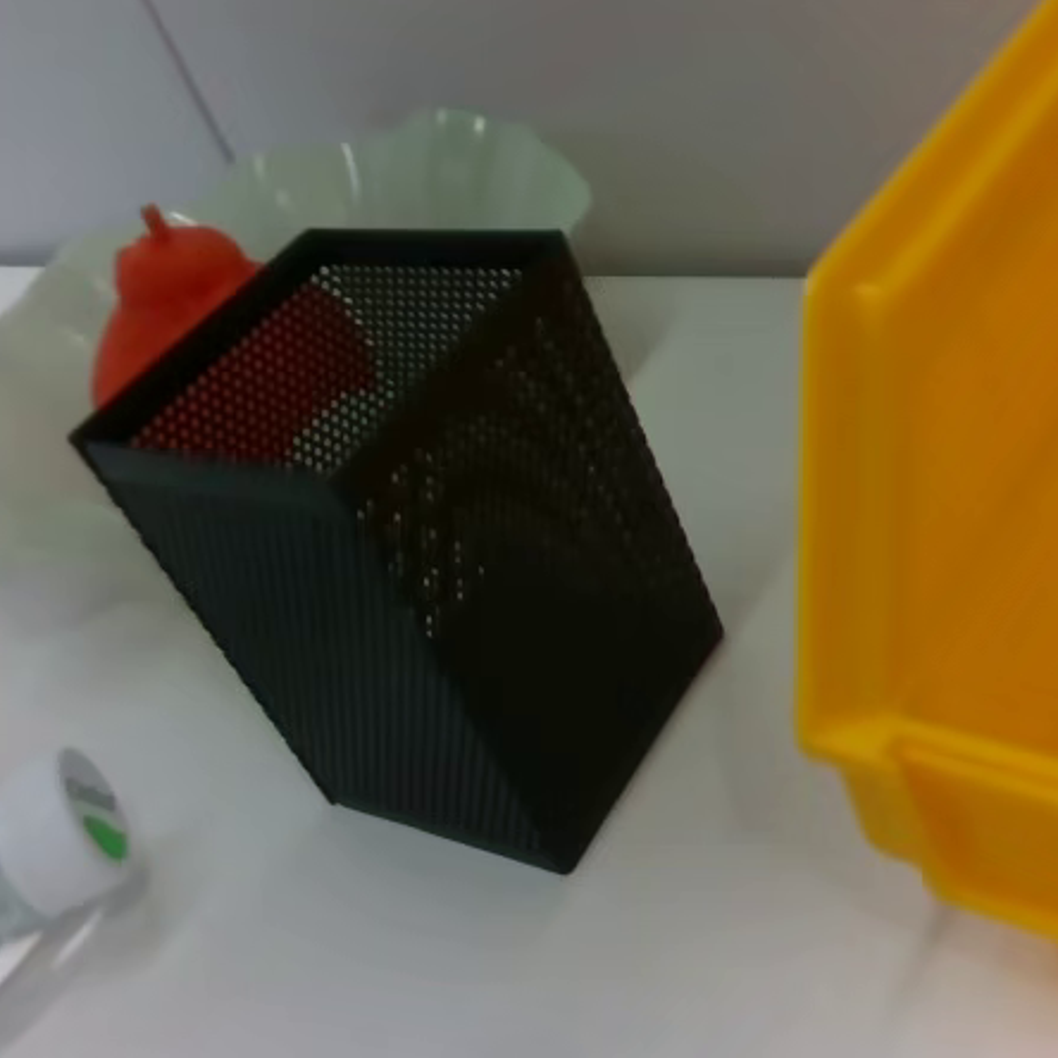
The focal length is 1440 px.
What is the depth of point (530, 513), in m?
0.27
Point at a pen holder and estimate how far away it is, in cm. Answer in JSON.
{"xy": [387, 473], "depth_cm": 24.0}
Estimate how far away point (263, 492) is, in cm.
24.4
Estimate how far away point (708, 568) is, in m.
0.35
